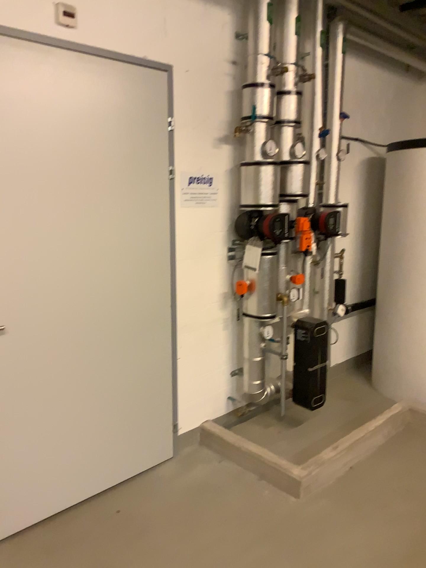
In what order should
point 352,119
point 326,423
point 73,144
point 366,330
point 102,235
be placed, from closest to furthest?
point 73,144, point 102,235, point 326,423, point 352,119, point 366,330

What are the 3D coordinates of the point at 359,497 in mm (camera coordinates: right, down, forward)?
(780, 1160, 2496)

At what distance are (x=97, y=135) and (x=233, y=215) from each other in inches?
40.2

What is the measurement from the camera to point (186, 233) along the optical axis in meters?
2.75

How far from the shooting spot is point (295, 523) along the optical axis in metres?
2.28

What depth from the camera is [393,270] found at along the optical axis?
3605 mm

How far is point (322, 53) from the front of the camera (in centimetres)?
328

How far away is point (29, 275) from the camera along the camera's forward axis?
2105mm

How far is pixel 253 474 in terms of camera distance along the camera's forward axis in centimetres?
268

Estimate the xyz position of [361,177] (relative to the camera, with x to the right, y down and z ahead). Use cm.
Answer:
(129, -86, 406)

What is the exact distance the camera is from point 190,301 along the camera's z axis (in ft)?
9.31

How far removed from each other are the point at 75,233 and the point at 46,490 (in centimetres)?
126

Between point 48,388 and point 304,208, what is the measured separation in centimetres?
186

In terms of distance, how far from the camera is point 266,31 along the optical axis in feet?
8.75

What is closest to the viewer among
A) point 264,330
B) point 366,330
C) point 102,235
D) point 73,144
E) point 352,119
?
point 73,144

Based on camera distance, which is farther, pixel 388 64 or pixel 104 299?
pixel 388 64

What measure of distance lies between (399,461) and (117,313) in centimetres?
189

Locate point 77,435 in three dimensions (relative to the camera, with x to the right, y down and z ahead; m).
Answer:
(-0.68, 0.80, 2.39)

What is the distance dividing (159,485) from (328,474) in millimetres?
943

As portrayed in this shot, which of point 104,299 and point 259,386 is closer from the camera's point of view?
point 104,299

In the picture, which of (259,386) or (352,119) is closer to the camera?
(259,386)

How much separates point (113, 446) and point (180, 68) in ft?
6.85

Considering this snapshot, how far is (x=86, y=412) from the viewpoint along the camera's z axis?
2.41 metres
